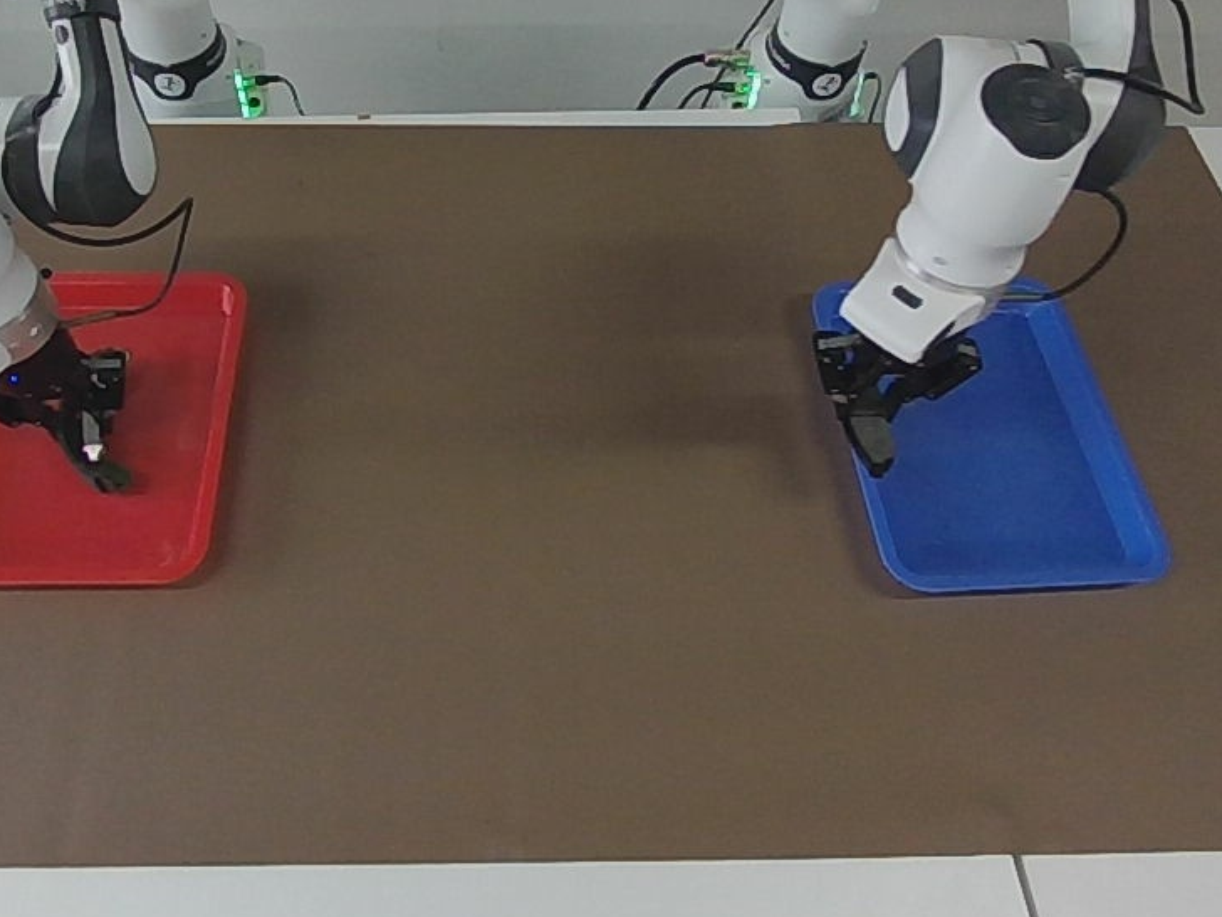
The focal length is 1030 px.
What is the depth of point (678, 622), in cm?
89.6
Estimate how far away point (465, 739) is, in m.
0.84
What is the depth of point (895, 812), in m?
0.81
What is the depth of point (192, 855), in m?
0.78
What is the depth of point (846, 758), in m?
0.83
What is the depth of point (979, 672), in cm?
87.5
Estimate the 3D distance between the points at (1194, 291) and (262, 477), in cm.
100.6
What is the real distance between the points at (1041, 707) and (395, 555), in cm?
56.1
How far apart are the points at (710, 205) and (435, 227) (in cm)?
31.5
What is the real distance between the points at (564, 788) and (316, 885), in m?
0.20
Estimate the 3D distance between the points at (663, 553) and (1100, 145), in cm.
48.0
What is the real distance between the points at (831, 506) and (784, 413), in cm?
10.2
